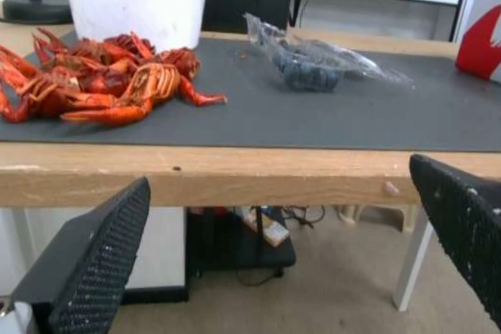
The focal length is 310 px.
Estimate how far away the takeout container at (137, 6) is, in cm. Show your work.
True size ≈ 18.7 cm
Edge pixels: (69, 0), (202, 12)
Apparent size = √((202 - 69)² + (12 - 0)²) = 134 px
Depth = focal length · true size / apparent size = 310 · 18.7 / 134 = 43.3 cm
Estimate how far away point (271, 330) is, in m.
1.075
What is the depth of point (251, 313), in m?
1.121
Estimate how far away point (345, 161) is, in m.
0.260
